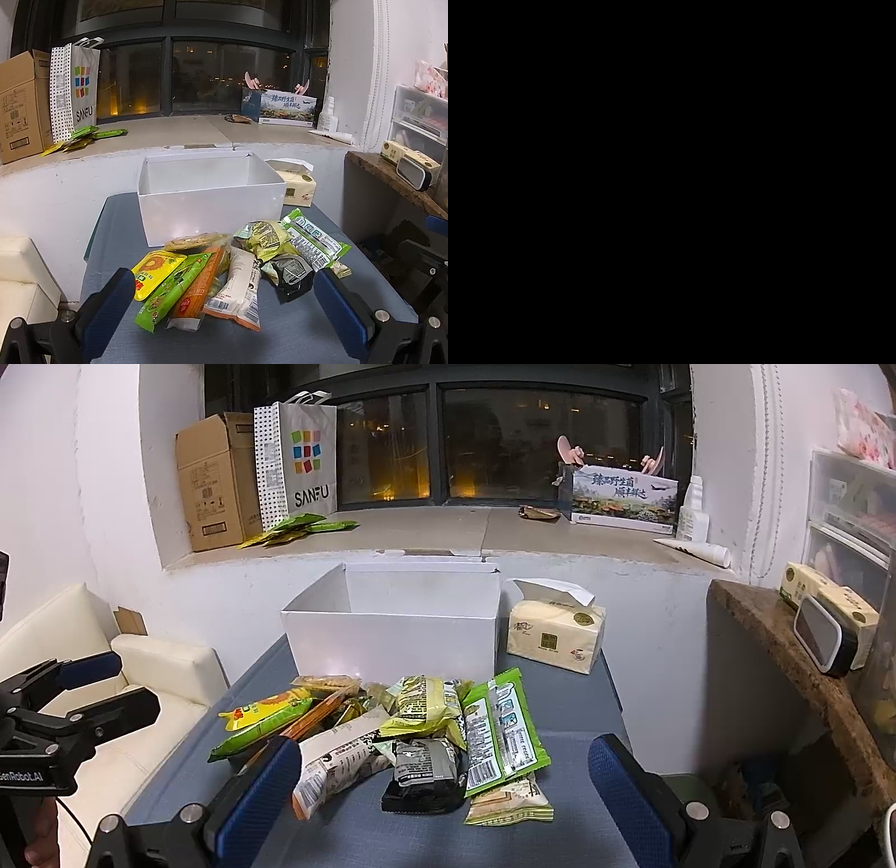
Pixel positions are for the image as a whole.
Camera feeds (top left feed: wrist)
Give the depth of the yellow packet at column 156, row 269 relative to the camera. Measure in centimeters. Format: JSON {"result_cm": 30.5}
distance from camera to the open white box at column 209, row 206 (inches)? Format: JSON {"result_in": 15.6}
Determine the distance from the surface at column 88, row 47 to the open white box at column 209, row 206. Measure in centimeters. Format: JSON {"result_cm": 92.1}
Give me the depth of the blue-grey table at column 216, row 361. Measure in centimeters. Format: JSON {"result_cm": 21.0}
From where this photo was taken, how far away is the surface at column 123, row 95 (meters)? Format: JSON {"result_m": 0.972}
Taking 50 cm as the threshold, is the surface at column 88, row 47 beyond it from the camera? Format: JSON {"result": true}
